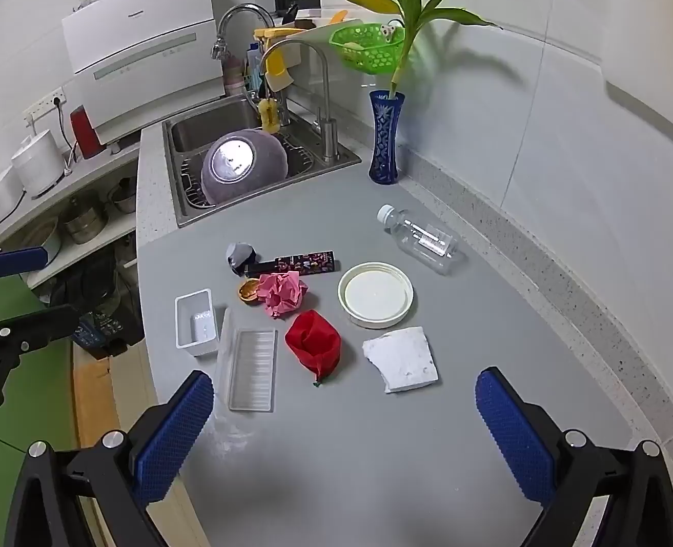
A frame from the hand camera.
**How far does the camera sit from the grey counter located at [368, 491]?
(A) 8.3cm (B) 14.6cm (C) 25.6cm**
C

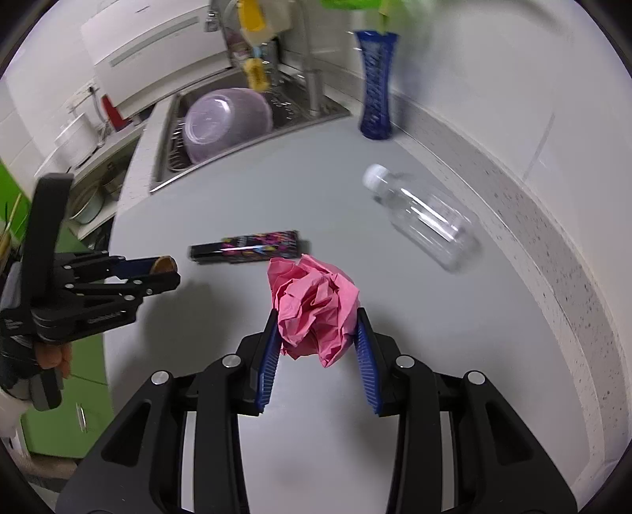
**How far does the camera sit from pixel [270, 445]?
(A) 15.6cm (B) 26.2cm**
A

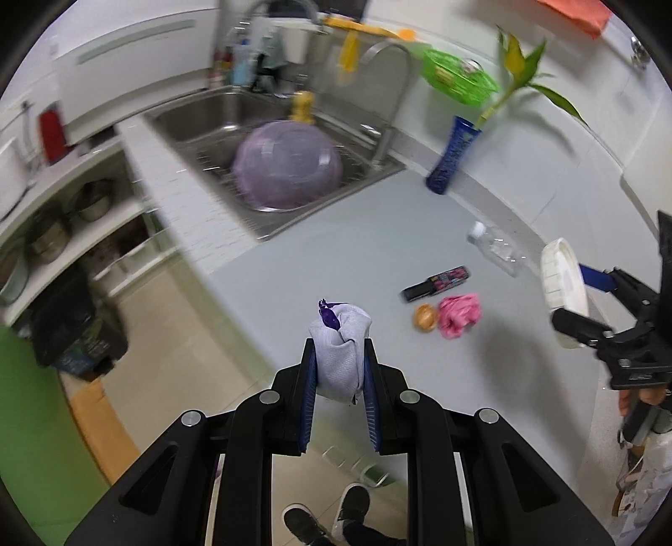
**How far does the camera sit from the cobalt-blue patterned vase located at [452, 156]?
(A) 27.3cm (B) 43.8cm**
B

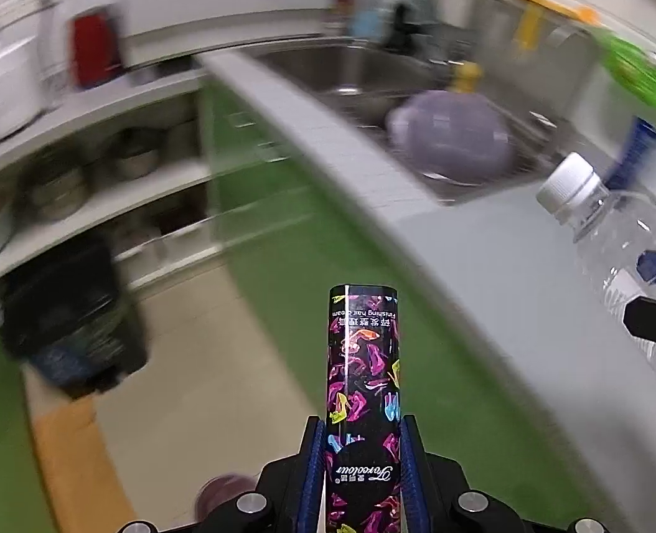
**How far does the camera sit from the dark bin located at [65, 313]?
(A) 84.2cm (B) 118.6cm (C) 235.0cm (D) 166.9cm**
A

